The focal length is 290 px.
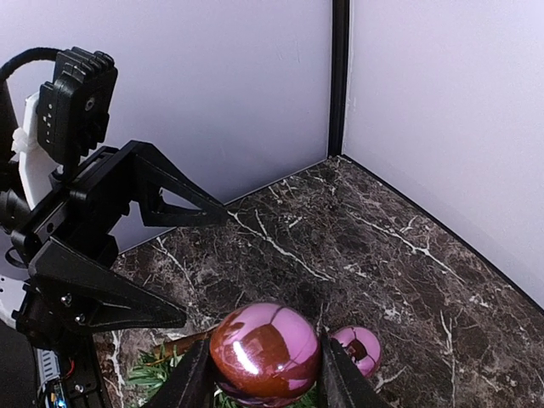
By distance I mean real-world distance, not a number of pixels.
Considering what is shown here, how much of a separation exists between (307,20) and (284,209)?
0.423 meters

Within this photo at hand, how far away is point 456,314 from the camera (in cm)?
40.3

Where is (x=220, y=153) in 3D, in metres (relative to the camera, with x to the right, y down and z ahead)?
(-0.095, -0.112, 0.625)

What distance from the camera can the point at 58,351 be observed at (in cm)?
35.0

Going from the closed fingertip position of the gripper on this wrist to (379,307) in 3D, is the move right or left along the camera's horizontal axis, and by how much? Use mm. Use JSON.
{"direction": "right", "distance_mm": 191}

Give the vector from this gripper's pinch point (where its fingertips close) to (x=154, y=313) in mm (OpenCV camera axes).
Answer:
(-55, 2, 38)

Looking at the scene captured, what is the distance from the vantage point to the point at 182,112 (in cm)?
52.1

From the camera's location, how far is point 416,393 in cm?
32.2

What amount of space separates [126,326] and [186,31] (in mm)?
477

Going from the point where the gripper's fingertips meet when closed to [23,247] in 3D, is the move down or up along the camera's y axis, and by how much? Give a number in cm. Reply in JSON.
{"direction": "up", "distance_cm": 2.9}

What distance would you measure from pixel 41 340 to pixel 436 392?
1.893 ft

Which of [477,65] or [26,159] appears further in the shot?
[477,65]

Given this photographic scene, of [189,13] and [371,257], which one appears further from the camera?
[371,257]

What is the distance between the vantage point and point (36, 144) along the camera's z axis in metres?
0.116

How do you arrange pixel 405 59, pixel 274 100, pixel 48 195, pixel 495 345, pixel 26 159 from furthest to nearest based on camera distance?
1. pixel 274 100
2. pixel 405 59
3. pixel 495 345
4. pixel 48 195
5. pixel 26 159

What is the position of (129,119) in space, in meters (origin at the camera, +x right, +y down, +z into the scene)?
(-0.241, -0.153, 0.469)

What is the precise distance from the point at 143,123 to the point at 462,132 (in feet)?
1.975

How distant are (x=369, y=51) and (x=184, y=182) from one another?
581mm

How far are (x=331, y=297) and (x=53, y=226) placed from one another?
16.76 inches

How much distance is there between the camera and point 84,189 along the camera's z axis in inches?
5.84

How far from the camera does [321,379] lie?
0.087m

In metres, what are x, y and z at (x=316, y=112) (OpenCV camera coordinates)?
(0.134, -0.237, 0.716)

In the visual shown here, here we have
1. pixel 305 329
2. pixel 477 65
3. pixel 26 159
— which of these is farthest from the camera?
pixel 477 65

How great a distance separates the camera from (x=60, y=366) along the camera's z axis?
0.361 meters

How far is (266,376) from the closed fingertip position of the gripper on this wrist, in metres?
0.022

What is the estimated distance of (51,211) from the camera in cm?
13.8

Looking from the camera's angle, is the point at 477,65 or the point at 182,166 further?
the point at 182,166
